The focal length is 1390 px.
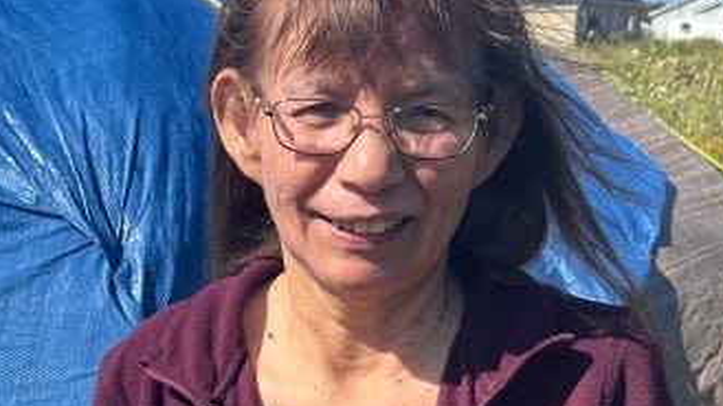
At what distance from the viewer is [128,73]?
223cm

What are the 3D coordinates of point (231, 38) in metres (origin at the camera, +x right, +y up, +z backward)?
(-0.13, 0.17, -1.40)

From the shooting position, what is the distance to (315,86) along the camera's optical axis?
1307mm

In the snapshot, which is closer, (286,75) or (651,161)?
(286,75)

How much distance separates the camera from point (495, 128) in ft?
4.53

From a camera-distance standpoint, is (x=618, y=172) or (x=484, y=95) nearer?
(x=484, y=95)

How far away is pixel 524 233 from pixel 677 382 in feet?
3.98

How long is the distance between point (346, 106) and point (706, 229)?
188cm

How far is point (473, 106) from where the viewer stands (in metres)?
1.33

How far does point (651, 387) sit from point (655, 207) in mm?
1577

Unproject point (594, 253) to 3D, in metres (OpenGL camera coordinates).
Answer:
(0.26, -0.06, -1.55)

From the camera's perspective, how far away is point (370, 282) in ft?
4.36

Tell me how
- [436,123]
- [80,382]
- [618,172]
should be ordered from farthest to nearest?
[618,172]
[80,382]
[436,123]

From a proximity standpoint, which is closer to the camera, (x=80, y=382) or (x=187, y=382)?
(x=187, y=382)

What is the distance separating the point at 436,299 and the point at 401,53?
0.28 m

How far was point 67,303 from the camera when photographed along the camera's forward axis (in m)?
2.01

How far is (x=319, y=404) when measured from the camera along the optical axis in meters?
1.40

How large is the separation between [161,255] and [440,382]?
2.51ft

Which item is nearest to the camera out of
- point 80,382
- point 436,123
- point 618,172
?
point 436,123

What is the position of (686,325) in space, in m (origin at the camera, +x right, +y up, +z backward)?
(0.63, -0.24, -2.72)

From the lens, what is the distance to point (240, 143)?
145 cm

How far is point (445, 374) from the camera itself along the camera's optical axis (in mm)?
1359

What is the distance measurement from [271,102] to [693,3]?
72.1 m
